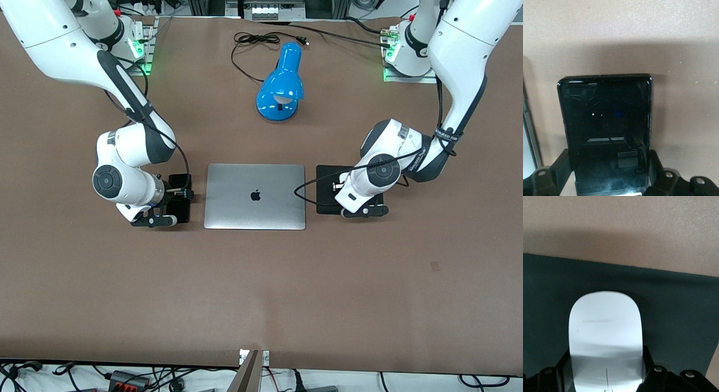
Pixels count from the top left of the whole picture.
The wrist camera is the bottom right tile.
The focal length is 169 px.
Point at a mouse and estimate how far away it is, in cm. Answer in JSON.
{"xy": [605, 335], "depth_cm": 13.9}
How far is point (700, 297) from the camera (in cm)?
14.2
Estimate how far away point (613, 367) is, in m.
0.143
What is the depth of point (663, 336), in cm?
15.7
